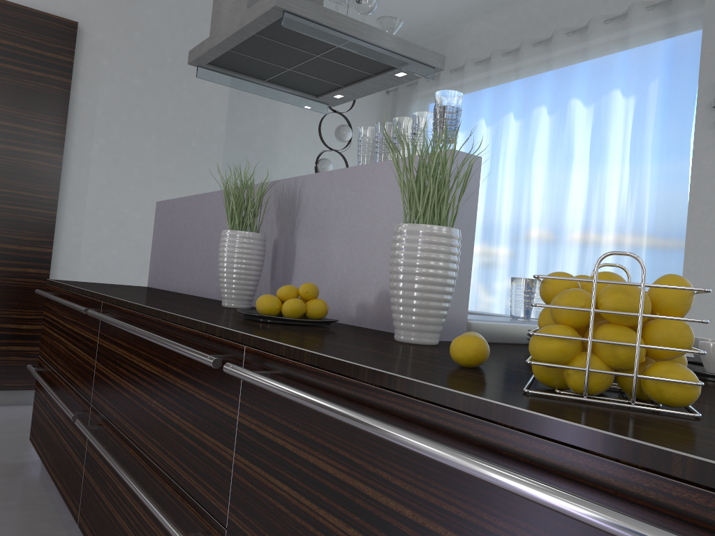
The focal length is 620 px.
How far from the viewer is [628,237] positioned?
4226 mm

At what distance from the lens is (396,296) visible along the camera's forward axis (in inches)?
50.6

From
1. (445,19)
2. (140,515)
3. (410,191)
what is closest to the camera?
(410,191)

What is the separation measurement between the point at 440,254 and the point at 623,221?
344cm

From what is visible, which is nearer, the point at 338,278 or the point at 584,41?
the point at 338,278

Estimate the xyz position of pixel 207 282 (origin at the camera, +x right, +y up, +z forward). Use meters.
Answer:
(-0.62, -0.06, 2.57)

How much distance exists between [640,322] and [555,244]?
4215mm

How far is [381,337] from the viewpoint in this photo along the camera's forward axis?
136 cm

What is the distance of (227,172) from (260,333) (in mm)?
4685

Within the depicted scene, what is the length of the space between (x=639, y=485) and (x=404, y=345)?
2.37ft

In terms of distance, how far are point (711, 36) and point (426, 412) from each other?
4.08 meters

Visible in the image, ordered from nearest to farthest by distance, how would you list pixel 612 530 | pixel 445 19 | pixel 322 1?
pixel 612 530
pixel 322 1
pixel 445 19

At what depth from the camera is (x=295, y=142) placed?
6.04 m

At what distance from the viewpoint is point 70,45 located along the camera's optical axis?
401 cm

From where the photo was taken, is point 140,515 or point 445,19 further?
point 445,19

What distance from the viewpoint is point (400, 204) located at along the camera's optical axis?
1574mm

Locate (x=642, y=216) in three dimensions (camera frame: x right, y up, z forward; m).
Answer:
(1.94, 0.35, 4.20)

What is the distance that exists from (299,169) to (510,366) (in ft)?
17.2

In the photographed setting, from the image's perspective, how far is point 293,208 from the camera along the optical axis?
79.7 inches

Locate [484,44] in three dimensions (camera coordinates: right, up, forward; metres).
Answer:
(1.16, 2.04, 5.64)

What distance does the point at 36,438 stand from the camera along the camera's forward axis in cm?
277

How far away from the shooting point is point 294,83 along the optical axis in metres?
3.41

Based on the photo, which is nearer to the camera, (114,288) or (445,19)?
(114,288)
